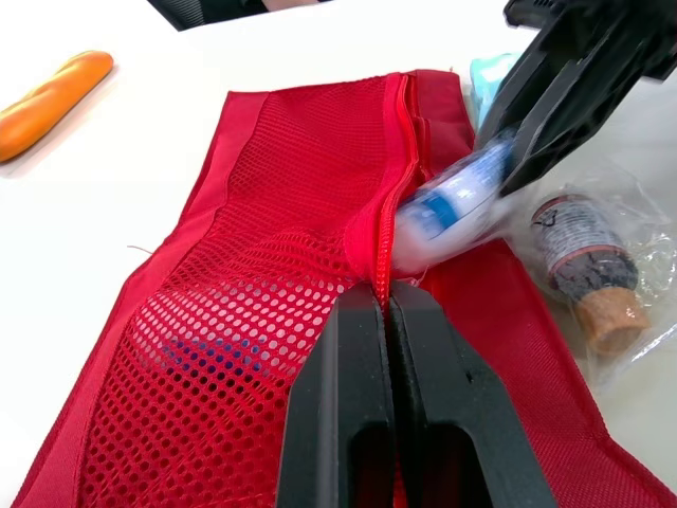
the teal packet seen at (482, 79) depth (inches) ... 9
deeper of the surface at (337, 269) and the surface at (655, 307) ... surface at (655, 307)
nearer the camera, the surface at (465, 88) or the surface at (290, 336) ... surface at (290, 336)
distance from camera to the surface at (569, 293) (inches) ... 6
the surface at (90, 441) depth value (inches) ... 5
